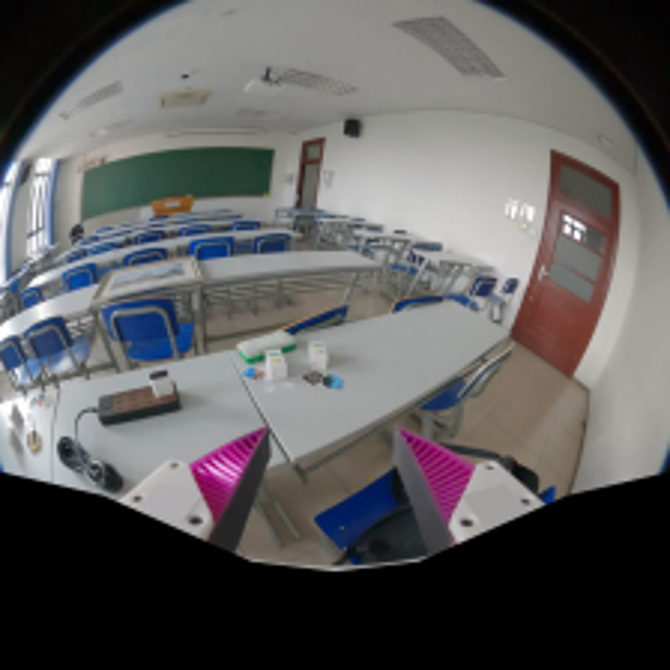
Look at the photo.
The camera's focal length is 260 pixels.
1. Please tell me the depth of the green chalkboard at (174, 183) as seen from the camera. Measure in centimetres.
~476 centimetres
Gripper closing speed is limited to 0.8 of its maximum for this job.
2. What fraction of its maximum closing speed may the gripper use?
0.8 of maximum
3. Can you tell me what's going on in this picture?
A two-jawed gripper with magenta ridged pads is held over light desks in a classroom with rows of blue chairs and a board on the far wall.
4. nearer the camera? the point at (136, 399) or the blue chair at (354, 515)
The point at (136, 399)
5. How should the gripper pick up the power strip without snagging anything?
Grip it across its narrow width and lift slowly, keeping its cord free.
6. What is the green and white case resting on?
On a light-coloured desk
